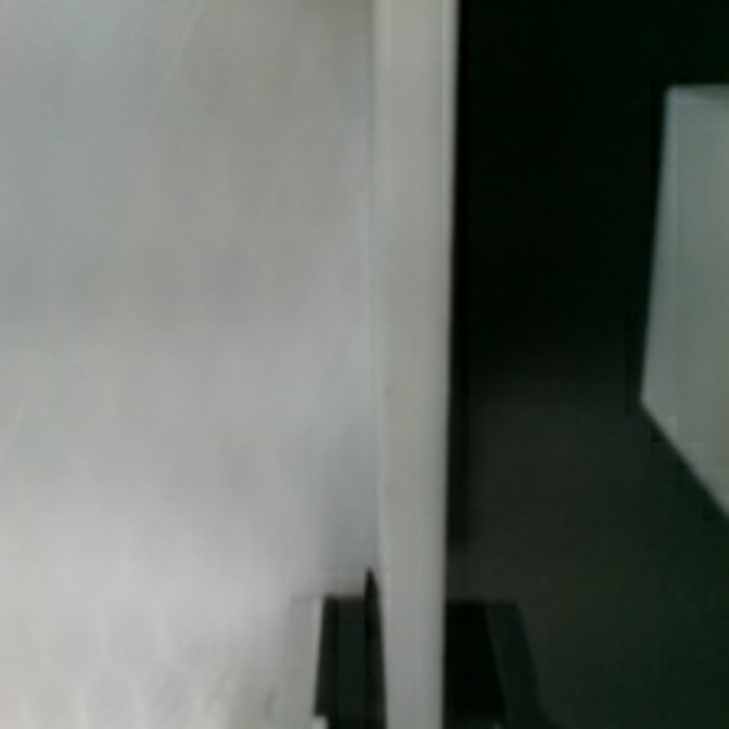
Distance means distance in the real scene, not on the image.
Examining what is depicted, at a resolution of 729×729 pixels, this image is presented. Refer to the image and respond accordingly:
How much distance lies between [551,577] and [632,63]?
54 mm

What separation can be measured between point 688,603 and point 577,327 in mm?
43

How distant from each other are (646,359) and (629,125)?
2.4cm

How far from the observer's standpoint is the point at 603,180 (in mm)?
85

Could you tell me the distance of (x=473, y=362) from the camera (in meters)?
0.09

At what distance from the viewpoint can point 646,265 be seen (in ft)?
0.29

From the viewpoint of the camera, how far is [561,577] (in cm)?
10.1

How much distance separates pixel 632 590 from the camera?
0.335 feet

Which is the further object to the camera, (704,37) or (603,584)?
(603,584)

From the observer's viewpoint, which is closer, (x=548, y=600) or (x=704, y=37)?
(x=704, y=37)

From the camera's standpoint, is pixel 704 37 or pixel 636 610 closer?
pixel 704 37

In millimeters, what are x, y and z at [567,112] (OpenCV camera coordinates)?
(32, -22, 83)

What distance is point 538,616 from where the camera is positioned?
0.335 ft

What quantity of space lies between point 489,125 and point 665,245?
0.108 feet

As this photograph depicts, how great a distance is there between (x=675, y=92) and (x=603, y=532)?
46mm

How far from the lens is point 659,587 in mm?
102

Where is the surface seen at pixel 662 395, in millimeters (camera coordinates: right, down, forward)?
(53, 4, 93)

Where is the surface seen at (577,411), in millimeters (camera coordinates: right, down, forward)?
(38, 5, 94)

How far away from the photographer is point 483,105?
0.269ft

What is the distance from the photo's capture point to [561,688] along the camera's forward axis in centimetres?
10.6

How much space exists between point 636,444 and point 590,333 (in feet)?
0.05
